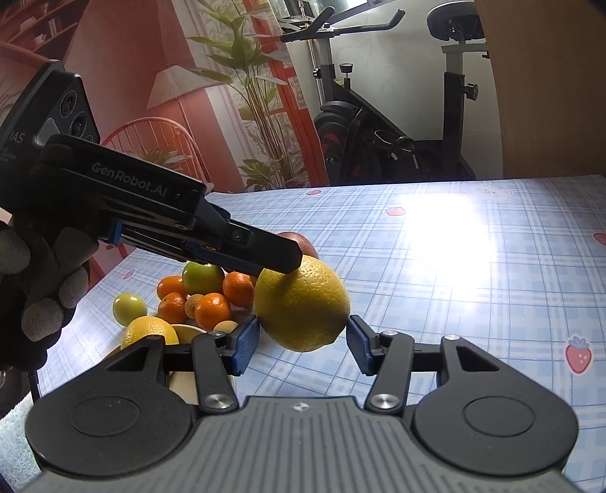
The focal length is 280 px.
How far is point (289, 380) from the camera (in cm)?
20.0
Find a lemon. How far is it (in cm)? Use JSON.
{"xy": [302, 307], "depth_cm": 13.3}
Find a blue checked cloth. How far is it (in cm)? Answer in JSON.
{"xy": [499, 264], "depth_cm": 21.6}
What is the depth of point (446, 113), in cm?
74.3
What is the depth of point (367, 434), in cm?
4.6
